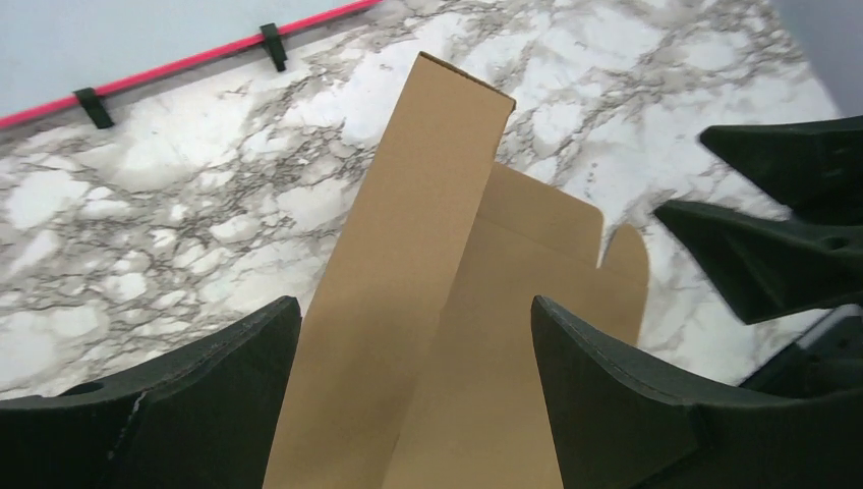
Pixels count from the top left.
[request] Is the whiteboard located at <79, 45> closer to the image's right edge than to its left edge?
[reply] No
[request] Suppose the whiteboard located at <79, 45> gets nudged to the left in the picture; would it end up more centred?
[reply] No
